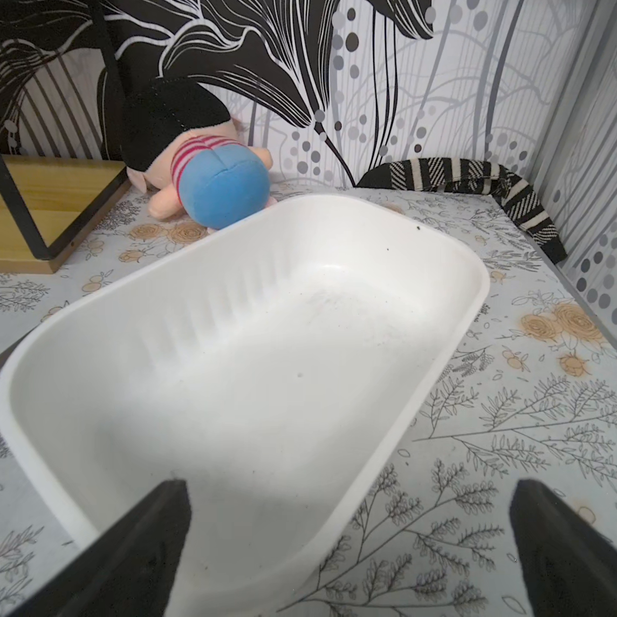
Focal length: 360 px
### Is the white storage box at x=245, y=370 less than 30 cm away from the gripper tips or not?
yep

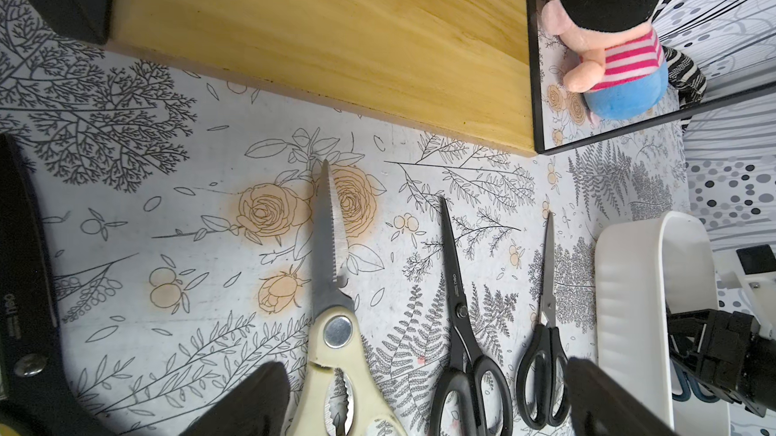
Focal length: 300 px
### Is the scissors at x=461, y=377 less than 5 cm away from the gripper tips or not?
nope

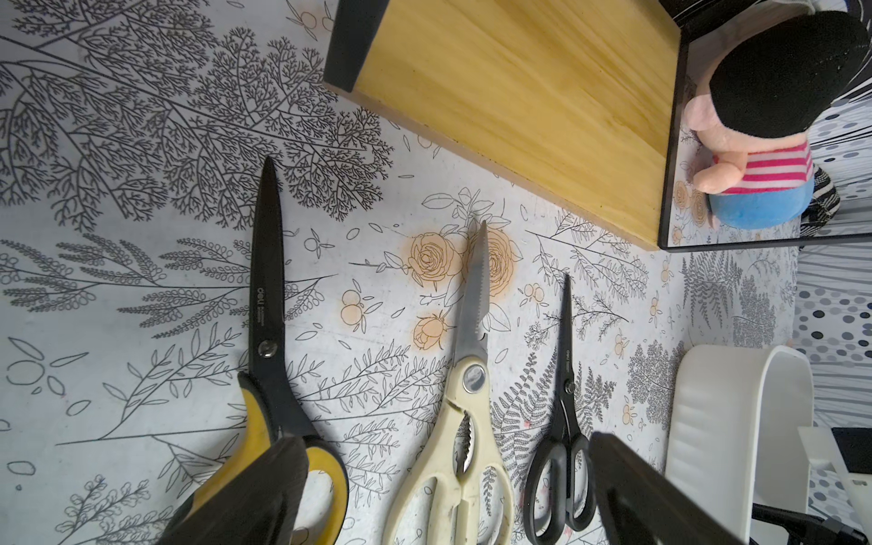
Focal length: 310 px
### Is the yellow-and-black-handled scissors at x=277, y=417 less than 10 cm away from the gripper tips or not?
yep

